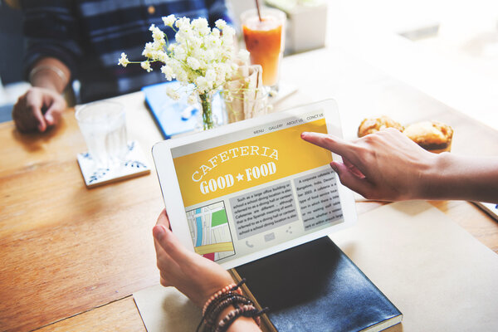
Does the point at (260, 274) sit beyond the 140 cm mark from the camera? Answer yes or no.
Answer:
no
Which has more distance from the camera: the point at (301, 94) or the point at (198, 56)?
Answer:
the point at (301, 94)
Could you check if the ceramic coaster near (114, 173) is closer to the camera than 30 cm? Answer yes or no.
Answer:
no
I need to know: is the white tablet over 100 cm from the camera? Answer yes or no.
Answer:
no
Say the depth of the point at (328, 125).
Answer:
63.8 cm
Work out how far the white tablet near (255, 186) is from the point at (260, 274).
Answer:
9.7 cm
